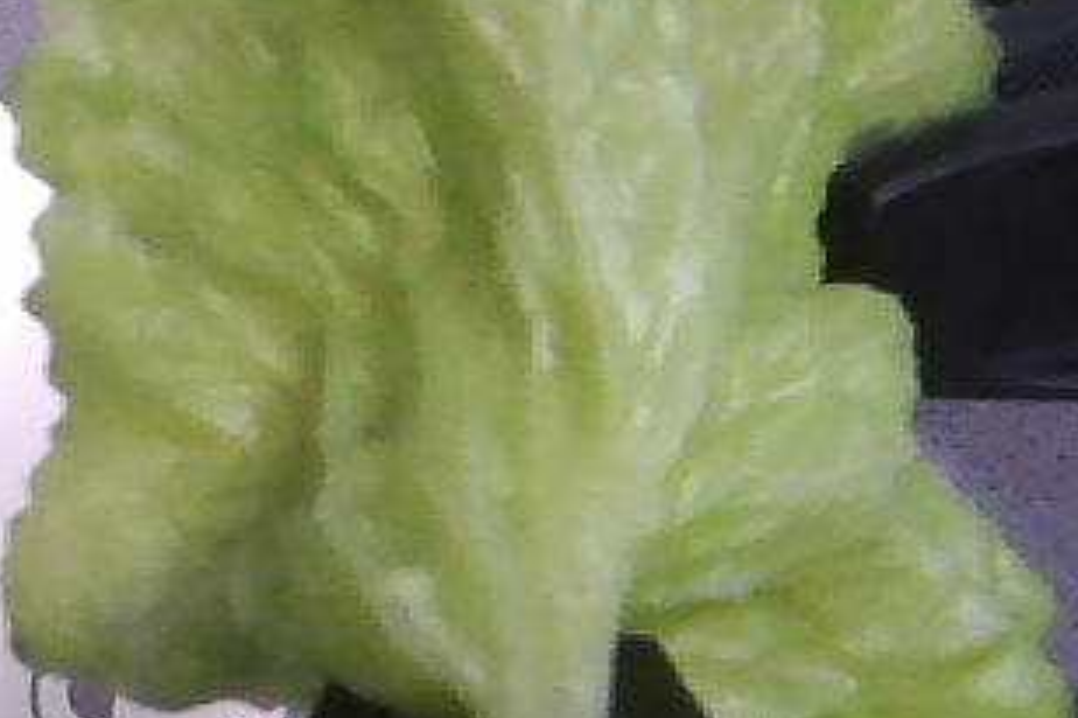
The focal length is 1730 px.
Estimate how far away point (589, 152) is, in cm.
11.6
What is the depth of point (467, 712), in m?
0.10
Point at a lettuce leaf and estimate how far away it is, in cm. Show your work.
Pixel: (449, 85)
Endpoints: (54, 441), (907, 349)
Size in pixels = √((907 − 54)² + (441 − 349)²) = 858 px
Physical size ≈ 6.4 cm
Distance from the camera = focal length × physical size / size in pixels = 1730 × 6.4 / 858 = 12.9 cm
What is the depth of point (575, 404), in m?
0.11
